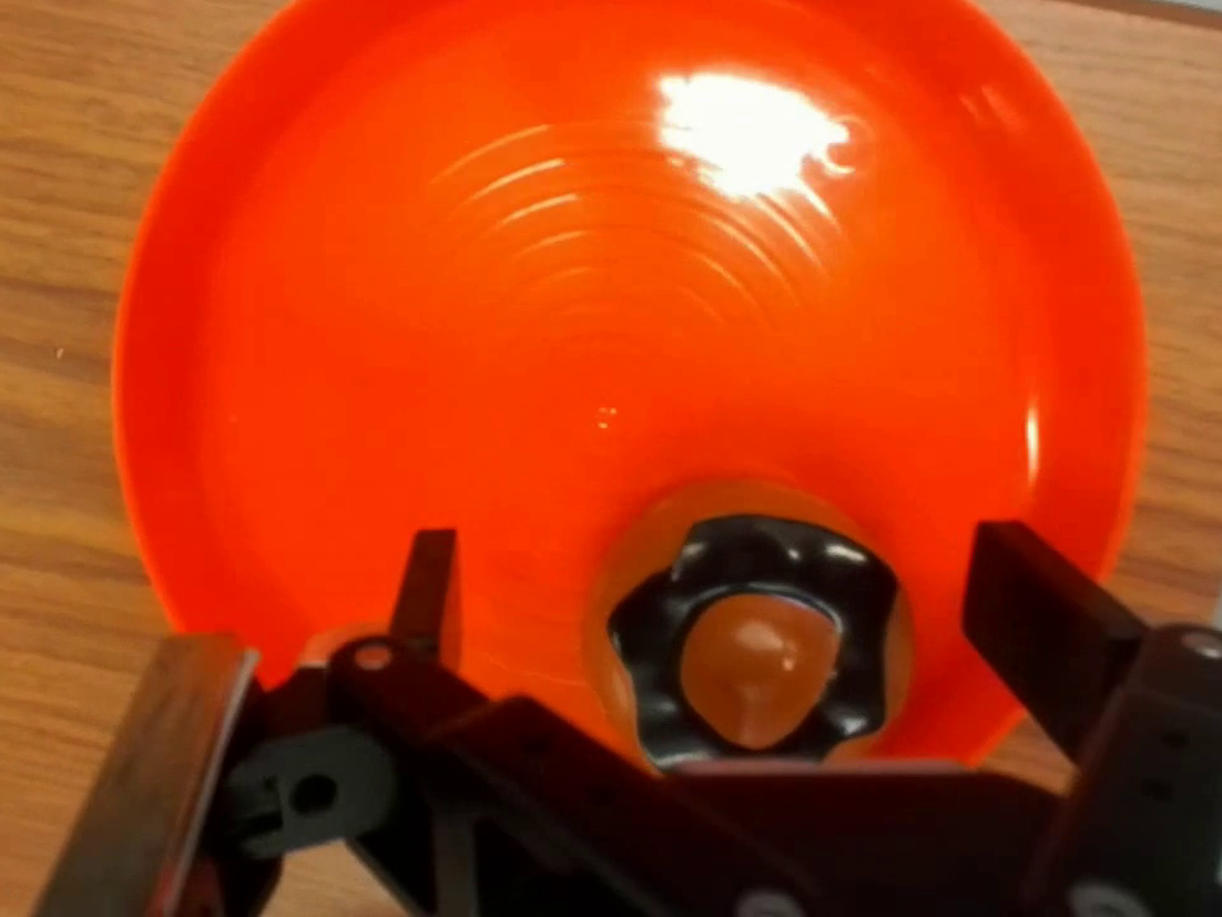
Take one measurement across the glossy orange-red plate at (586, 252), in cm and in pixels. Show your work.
Actual size ≈ 18.9 cm
Edges: (119, 329), (1143, 390)
Apparent size = √((1143 − 119)² + (390 − 329)²) = 1026 px
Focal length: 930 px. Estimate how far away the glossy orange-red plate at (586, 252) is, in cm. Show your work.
Distance = focal length × actual size ÷ apparent size = 930 × 18.9 ÷ 1026 = 17.1 cm
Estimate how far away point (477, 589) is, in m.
0.194
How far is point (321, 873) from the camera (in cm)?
20.8
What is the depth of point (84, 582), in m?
0.201
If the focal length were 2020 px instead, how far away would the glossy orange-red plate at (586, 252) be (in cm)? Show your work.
Distance = focal length × actual size ÷ apparent size = 2020 × 18.9 ÷ 1026 = 37.2 cm
